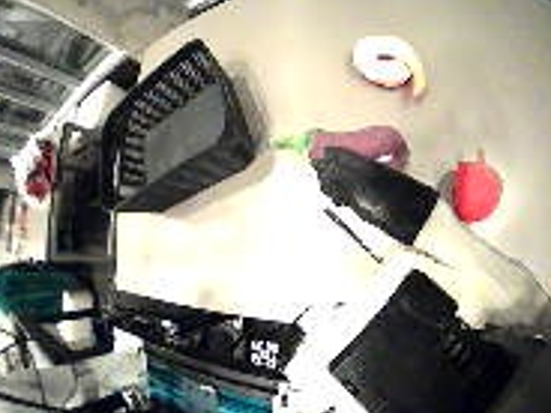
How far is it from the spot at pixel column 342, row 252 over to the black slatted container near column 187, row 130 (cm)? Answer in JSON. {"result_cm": 46.5}
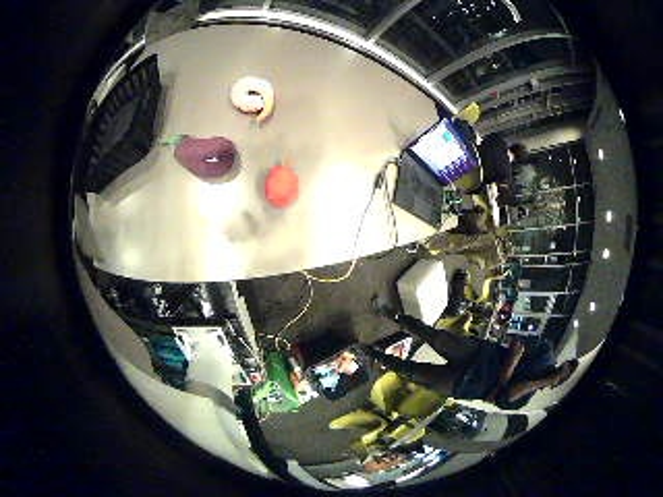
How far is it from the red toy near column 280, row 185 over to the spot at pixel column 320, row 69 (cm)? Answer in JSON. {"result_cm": 49.9}
